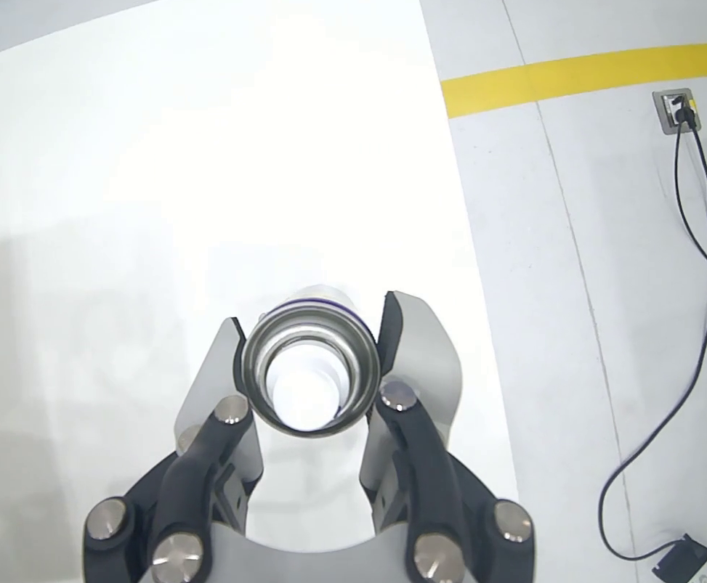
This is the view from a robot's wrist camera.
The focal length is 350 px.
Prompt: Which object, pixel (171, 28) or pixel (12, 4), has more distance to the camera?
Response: pixel (12, 4)

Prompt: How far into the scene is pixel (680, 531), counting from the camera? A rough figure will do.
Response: 0.79 m

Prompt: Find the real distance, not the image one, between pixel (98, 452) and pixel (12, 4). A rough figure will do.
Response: 1.34 m

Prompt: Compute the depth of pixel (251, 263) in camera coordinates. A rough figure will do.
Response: 0.21 m

